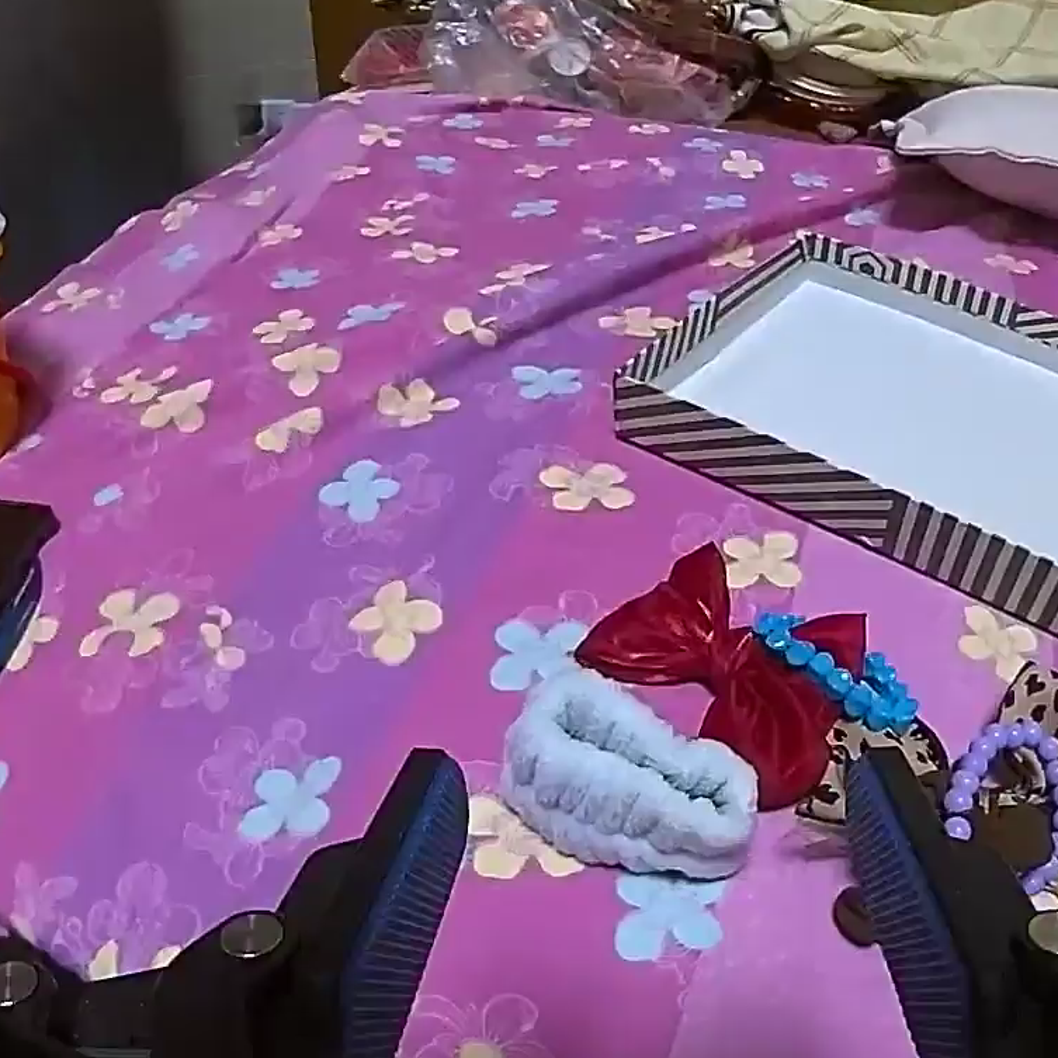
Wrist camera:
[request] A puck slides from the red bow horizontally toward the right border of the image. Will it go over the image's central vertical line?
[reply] no
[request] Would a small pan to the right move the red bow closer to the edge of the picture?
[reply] no
